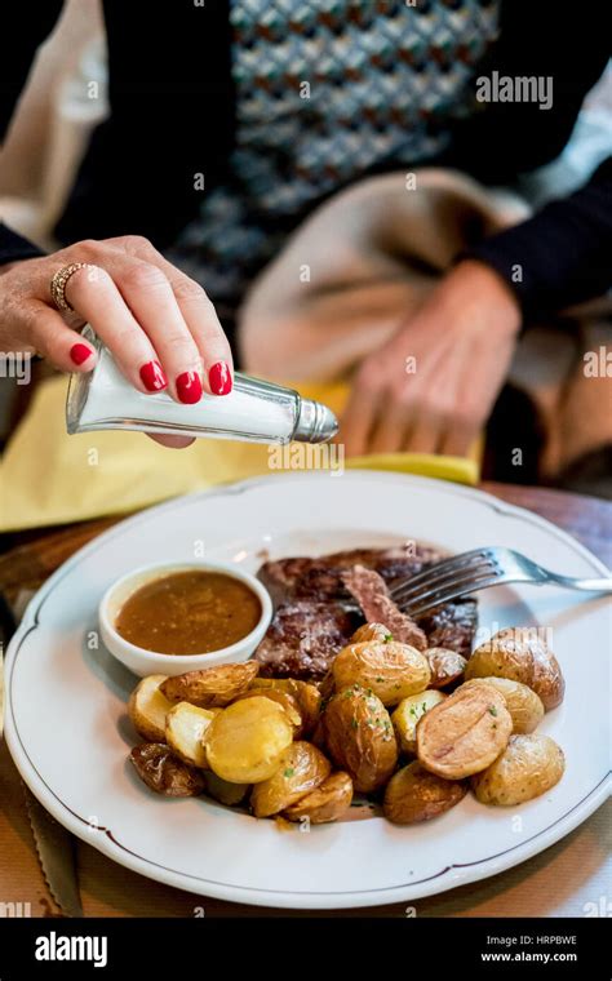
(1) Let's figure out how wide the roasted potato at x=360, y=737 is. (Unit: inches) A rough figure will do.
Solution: 1 inch
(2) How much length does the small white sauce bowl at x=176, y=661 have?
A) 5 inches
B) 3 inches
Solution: B)
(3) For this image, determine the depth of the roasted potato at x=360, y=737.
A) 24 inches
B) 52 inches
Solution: A)
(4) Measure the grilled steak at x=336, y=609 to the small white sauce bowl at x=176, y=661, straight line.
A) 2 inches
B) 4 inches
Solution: B)
